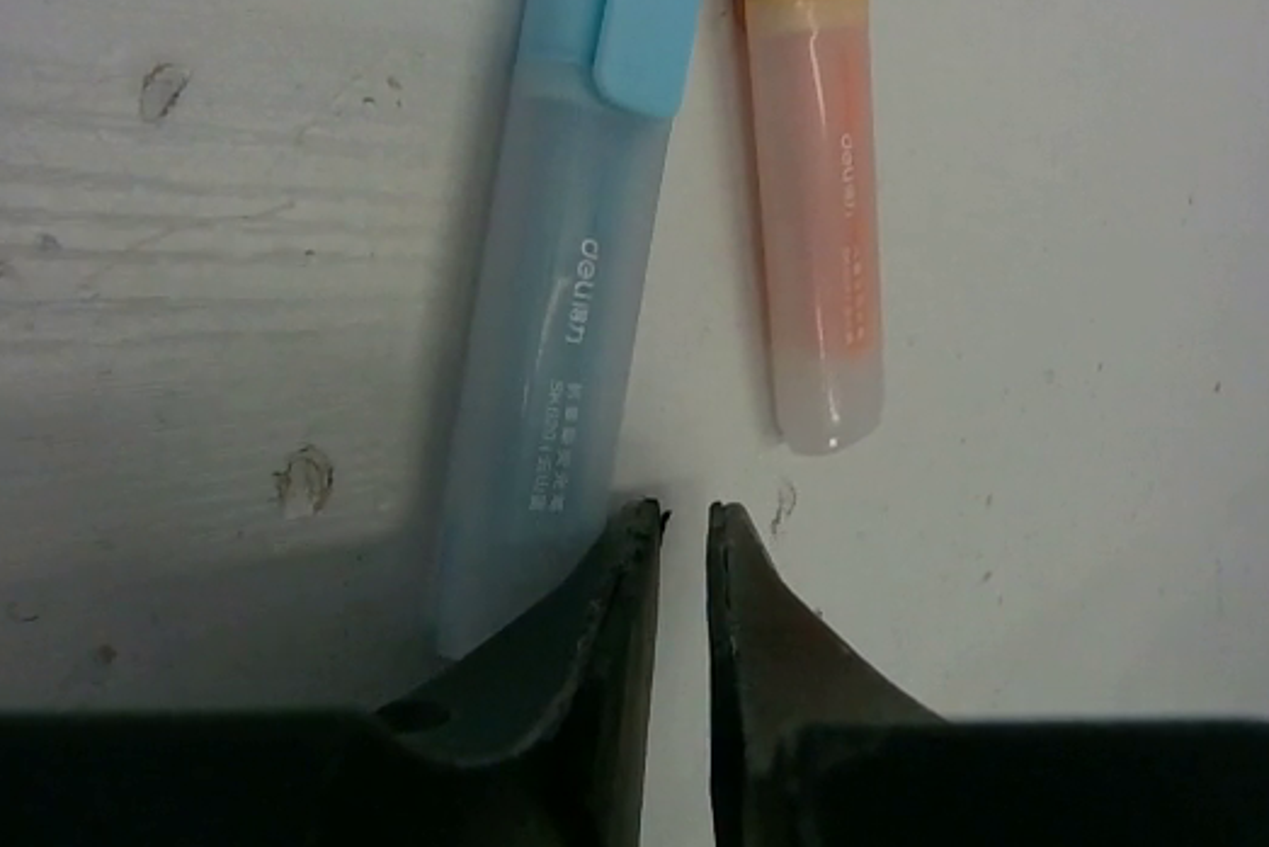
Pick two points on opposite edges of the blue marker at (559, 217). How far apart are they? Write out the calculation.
True size ≈ 2.2 cm
Opposite edges: (492, 206), (652, 234)
Apparent size = √((652 − 492)² + (234 − 206)²) = 162 px
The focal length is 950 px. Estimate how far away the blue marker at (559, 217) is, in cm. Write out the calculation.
Distance = focal length × true size / apparent size = 950 × 2.2 / 162 = 12.9 cm
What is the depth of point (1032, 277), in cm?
24.3
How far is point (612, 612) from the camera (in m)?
0.105
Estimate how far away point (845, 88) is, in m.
0.154
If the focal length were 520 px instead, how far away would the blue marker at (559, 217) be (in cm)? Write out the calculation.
Distance = focal length × true size / apparent size = 520 × 2.2 / 162 = 7.1 cm
